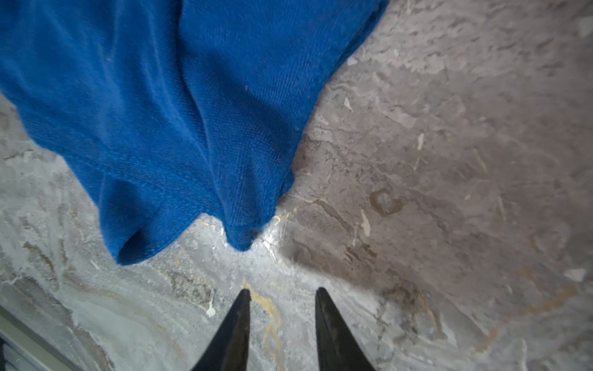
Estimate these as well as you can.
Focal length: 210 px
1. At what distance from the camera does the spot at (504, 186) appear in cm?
About 8.4 cm
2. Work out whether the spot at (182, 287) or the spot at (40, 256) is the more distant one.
The spot at (40, 256)
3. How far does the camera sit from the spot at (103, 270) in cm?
About 16.9 cm
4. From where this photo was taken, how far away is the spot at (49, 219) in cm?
About 18.0 cm
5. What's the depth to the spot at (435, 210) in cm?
About 9.3 cm
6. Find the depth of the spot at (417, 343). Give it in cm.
About 10.5 cm
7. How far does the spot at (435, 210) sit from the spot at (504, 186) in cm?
About 2.6 cm
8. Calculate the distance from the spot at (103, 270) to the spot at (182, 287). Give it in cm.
About 7.9 cm
